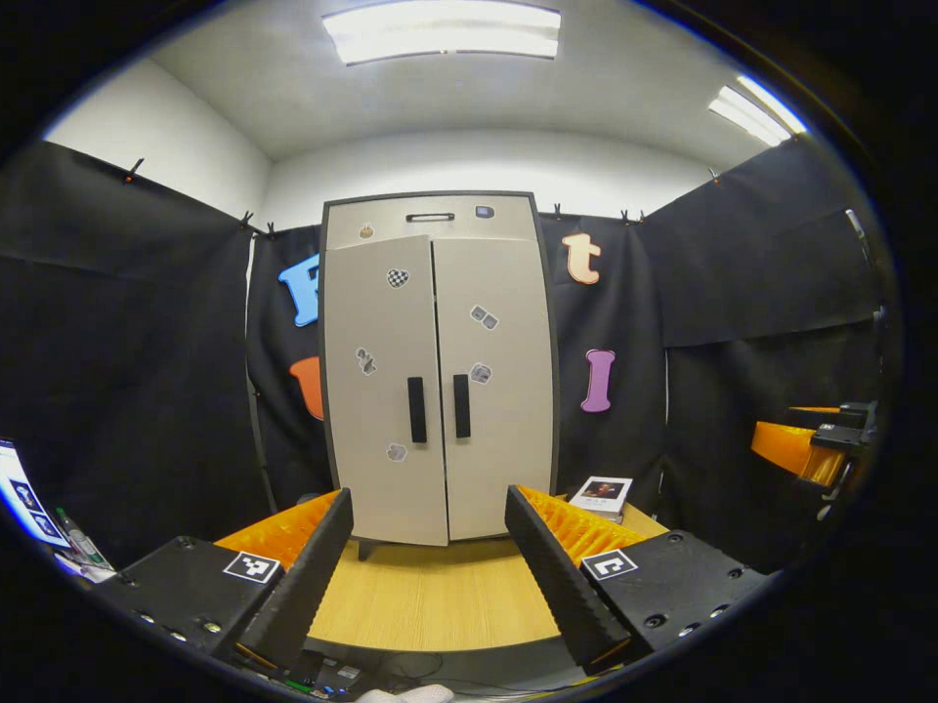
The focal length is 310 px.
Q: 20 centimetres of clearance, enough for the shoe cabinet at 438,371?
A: no
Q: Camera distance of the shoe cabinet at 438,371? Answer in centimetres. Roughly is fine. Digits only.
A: 58
